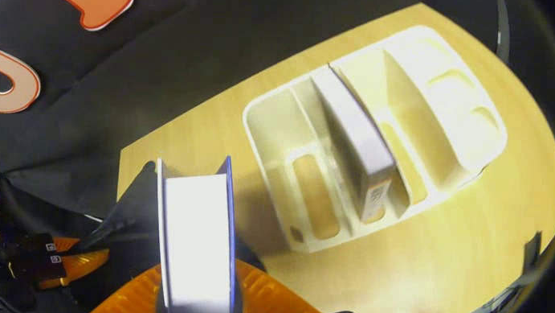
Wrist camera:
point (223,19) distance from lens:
0.441 m
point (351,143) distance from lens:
0.262 m
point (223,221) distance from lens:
0.110 m
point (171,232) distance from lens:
0.104 m
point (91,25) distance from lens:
0.310 m
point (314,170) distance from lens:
0.480 m
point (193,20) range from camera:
0.413 m
